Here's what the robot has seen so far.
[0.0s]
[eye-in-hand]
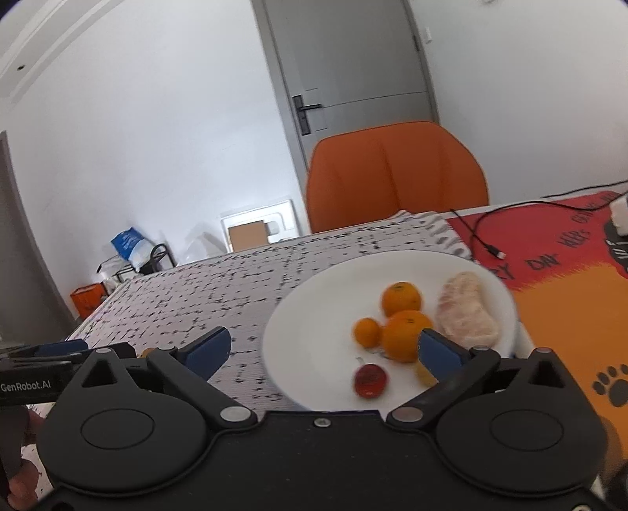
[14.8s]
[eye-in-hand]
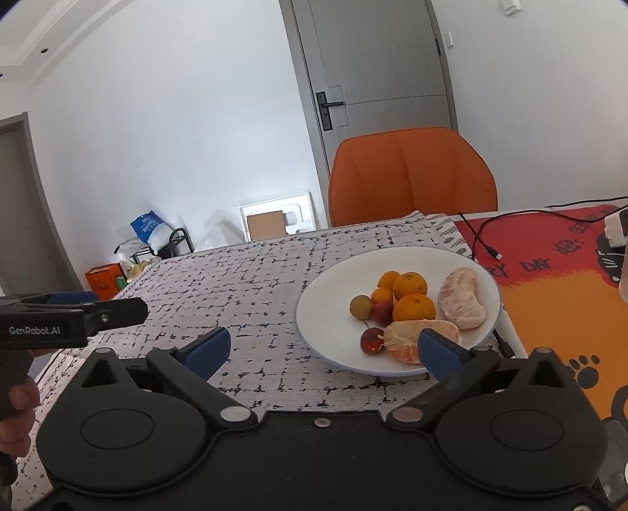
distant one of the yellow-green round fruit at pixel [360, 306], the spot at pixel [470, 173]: spot at pixel [470, 173]
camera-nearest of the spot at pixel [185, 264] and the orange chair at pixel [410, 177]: spot at pixel [185, 264]
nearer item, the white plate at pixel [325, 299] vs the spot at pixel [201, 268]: white plate at pixel [325, 299]
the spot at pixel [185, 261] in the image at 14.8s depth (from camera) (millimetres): 597
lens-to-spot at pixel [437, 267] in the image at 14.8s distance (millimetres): 329
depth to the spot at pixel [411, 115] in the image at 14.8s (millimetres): 1496
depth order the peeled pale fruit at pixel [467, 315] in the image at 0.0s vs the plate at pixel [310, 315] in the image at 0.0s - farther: plate
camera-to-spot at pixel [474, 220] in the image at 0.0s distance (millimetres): 432
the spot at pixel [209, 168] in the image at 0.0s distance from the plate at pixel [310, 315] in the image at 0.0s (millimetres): 1637
